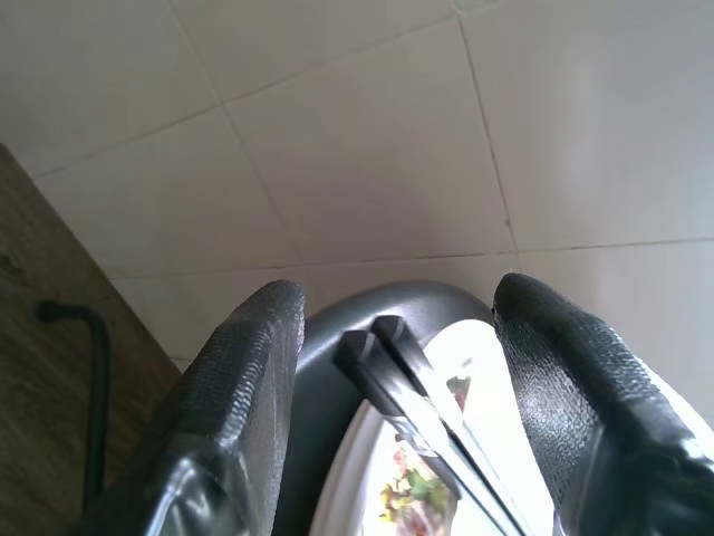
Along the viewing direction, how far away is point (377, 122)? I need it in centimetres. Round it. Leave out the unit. 37
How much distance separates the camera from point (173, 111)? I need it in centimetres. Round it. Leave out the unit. 46
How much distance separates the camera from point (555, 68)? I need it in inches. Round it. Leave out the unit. 11
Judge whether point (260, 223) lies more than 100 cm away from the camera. no
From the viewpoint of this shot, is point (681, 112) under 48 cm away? yes
